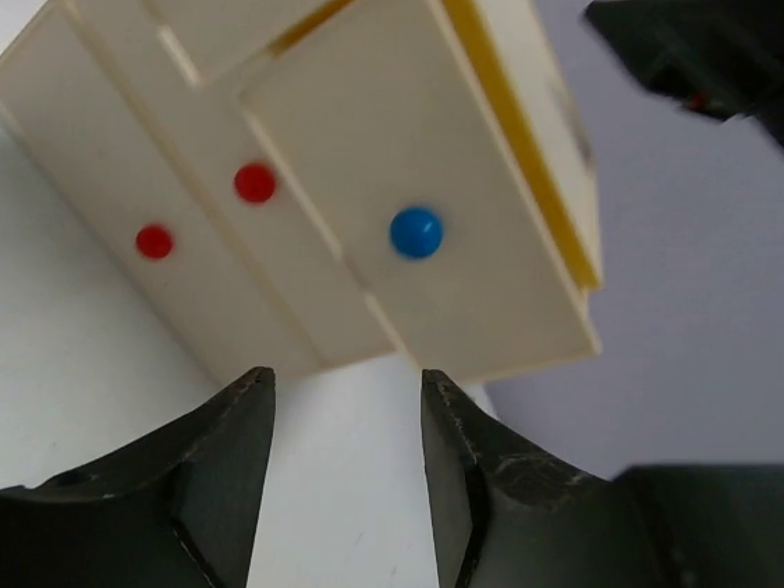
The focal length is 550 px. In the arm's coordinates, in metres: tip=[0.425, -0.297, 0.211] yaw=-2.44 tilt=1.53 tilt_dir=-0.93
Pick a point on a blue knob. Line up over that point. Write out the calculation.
Blue knob: pixel (418, 229)
Where the gripper would land: (10, 498)
Gap right in the picture ≈ 0.020 m
Gap up in the picture ≈ 0.064 m
Picture right, in the arm's axes = (cos(yaw), sin(yaw)) = (cos(-2.44), sin(-2.44)) = (-0.764, -0.645)
Picture up, in the arm's axes = (-sin(yaw), cos(yaw)) = (0.645, -0.764)
Move = gap right × picture right + gap up × picture up = 0.020 × (-0.764, -0.645) + 0.064 × (0.645, -0.764) = (0.026, -0.062) m
Target = tip + move = (0.425, -0.297) + (0.026, -0.062) = (0.451, -0.359) m
Distance to move = √(0.026² + (-0.062)²) = 0.067 m
Lined up to begin with (within 0.02 m)? 0.067 ≥ 0.02, so no
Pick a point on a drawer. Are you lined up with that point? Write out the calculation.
Drawer: pixel (371, 112)
Where the gripper would land: (10, 498)
Gap right in the picture ≈ -0.014 m (measured in the arm's xy plane; from this camera angle, the point appears right of the landing spot)
Gap up in the picture ≈ 0.089 m
Picture right, in the arm's axes = (cos(yaw), sin(yaw)) = (cos(-2.44), sin(-2.44)) = (-0.764, -0.645)
Picture up, in the arm's axes = (-sin(yaw), cos(yaw)) = (0.645, -0.764)
Move = gap right × picture right + gap up × picture up = -0.014 × (-0.764, -0.645) + 0.089 × (0.645, -0.764) = (0.068, -0.059) m
Target = tip + move = (0.425, -0.297) + (0.068, -0.059) = (0.493, -0.356) m
Distance to move = √(0.068² + (-0.059)²) = 0.090 m
Lined up (within 0.02 m)? 0.090 ≥ 0.02, so no
